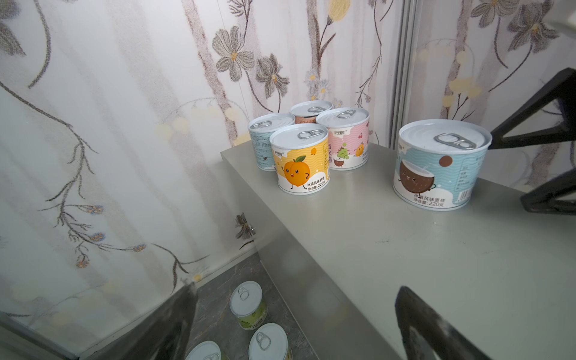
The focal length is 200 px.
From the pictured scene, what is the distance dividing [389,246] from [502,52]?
685 mm

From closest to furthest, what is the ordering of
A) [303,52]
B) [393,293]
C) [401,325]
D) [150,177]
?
[401,325]
[393,293]
[150,177]
[303,52]

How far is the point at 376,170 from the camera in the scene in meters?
0.274

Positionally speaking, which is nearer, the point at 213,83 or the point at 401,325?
the point at 401,325

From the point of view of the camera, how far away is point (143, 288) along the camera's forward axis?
21.01 inches

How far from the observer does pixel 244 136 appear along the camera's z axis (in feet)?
1.787

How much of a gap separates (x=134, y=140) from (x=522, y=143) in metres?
0.610

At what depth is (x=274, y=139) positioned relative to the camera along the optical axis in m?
0.256

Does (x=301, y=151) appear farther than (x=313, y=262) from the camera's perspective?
Yes

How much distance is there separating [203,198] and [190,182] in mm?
55

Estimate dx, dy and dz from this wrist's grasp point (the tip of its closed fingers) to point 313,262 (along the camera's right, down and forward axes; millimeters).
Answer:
(18, 21, 89)

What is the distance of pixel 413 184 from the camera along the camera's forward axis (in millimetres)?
205

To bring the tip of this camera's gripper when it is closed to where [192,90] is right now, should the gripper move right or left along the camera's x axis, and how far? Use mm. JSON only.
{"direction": "left", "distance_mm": 226}

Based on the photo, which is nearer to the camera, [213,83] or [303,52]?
[213,83]

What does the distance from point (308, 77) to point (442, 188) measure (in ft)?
1.629

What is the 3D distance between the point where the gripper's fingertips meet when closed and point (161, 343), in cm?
5.2

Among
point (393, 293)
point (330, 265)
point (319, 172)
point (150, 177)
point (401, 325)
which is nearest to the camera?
point (401, 325)

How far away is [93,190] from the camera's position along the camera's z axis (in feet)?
1.339

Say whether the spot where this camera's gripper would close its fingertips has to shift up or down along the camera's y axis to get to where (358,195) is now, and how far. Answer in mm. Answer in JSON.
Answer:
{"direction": "up", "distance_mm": 32}

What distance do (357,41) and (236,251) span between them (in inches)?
28.90

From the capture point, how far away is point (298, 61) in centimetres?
55.1

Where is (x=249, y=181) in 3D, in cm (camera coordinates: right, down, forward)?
(-6.7, 0.6, 30.1)

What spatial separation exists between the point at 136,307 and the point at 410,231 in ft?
2.287

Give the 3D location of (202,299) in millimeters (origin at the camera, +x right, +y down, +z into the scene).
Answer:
(-248, 306, 540)

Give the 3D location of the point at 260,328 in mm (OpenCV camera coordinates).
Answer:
(-69, 285, 404)

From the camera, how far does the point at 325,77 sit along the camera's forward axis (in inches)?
24.27

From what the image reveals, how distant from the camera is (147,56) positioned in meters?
0.384
